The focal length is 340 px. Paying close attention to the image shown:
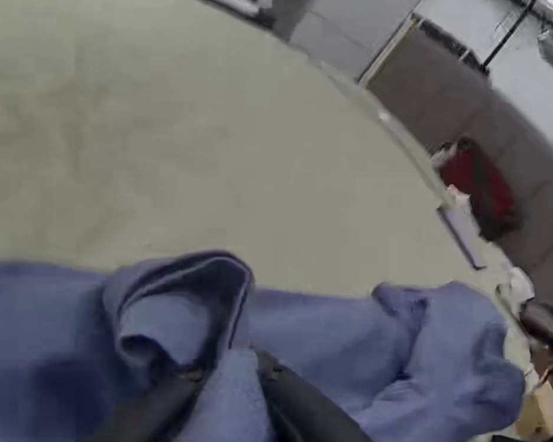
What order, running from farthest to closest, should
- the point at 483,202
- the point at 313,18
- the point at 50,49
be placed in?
the point at 313,18 → the point at 483,202 → the point at 50,49

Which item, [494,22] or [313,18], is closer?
[313,18]

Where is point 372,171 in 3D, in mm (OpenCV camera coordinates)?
(153, -76, 517)

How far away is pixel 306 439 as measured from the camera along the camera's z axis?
2.67 inches

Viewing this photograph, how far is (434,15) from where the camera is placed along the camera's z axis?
579.5 cm

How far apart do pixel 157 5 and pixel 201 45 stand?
0.172 meters

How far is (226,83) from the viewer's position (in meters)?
0.416

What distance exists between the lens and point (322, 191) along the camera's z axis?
0.358 meters

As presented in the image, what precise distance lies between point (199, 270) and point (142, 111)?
0.659ft

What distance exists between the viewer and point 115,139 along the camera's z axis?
0.721 ft

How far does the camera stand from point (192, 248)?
19.9 cm

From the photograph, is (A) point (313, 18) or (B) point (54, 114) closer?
(B) point (54, 114)

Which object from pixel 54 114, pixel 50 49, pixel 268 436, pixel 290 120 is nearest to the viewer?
pixel 268 436

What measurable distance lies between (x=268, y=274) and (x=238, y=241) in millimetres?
30

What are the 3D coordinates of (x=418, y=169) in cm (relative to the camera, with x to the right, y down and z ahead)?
(34.0, -11.9, 75.9)

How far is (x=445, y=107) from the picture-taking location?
3.436 feet

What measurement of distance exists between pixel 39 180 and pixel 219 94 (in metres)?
0.260

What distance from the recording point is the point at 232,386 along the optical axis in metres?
0.085

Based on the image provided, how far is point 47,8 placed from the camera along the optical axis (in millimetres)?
293

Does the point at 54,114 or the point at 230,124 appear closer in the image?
the point at 54,114

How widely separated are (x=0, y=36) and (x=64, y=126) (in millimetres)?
155

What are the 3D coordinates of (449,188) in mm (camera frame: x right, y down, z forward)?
(484, -86, 865)

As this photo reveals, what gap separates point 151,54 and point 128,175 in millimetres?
230
